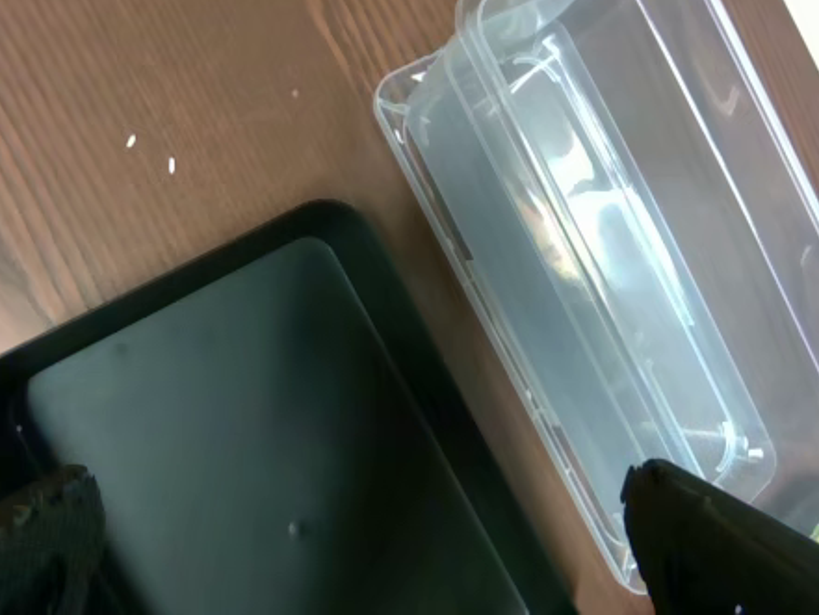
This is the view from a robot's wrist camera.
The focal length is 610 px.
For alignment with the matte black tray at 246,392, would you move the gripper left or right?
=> That's left.
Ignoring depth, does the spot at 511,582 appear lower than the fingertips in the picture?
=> Yes.
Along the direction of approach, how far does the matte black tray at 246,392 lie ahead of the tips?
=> It's 16.8cm.
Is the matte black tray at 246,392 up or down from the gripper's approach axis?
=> You'd move down.
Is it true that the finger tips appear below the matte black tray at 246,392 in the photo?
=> Yes.
